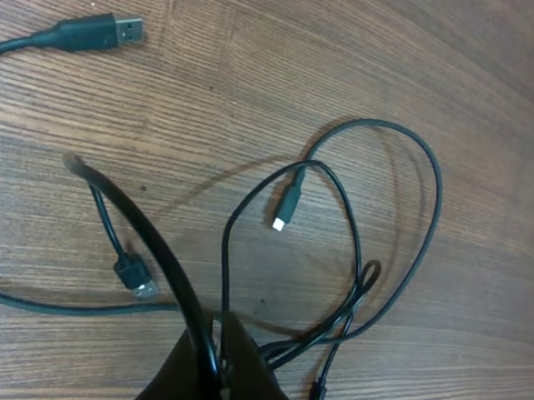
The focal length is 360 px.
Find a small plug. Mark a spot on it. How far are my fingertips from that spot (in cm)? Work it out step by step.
Where the fingertips would meet: at (216, 328), depth ~ 9.5 cm
Small plug: at (131, 268), depth ~ 18.7 cm
Forward = object depth - fingertip depth = 18.7 - 9.5 = 9.2 cm
Right of the fingertips ~ -4.5 cm
Down from the fingertips ~ 0.1 cm
Total distance = sqrt(forward**2 + right**2 + down**2) = sqrt(9.2**2 + (-4.5)**2 + 0.1**2) = 10.2 cm
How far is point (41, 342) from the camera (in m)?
0.177
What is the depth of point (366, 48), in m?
0.255
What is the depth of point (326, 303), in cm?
25.8
